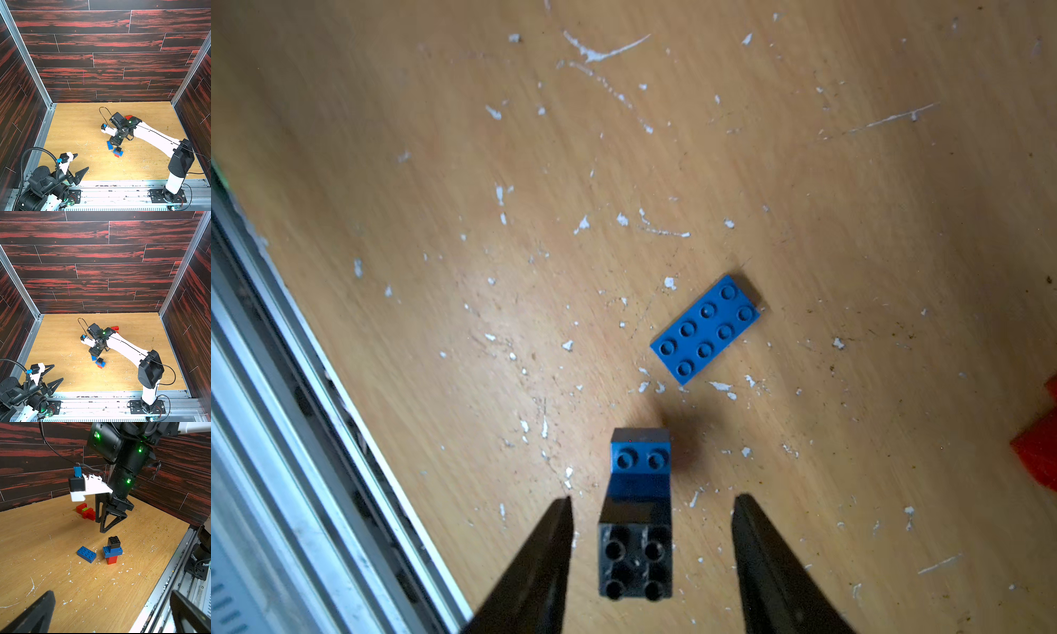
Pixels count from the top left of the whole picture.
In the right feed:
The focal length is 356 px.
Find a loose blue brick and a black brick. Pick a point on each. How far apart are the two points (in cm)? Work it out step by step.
Loose blue brick: at (705, 328), depth ~ 21.6 cm
Black brick: at (635, 554), depth ~ 14.4 cm
Gap across the image ~ 9.2 cm
Depth gap = 21.6 - 14.4 = 7.2 cm
Total distance = sqrt(gap across the image**2 + depth gap**2) = sqrt(9.2**2 + 7.2**2) = 11.7 cm
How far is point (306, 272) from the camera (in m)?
0.242
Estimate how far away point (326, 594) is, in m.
0.258
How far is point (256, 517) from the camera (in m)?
0.256
